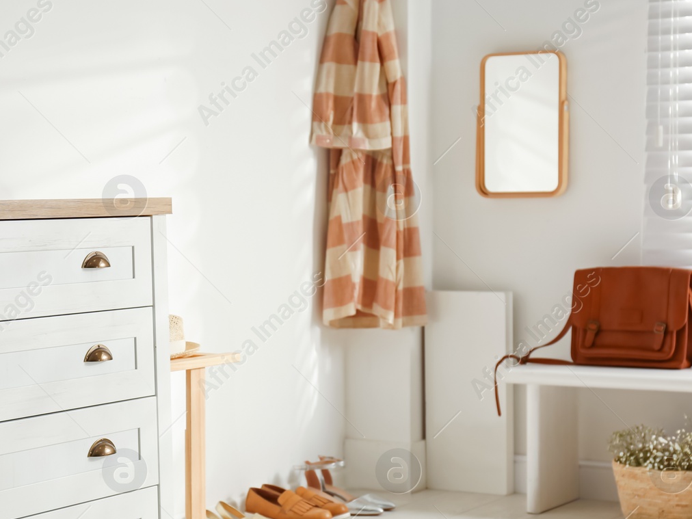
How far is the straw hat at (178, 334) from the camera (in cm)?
318.0
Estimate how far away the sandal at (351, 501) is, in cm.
423.0
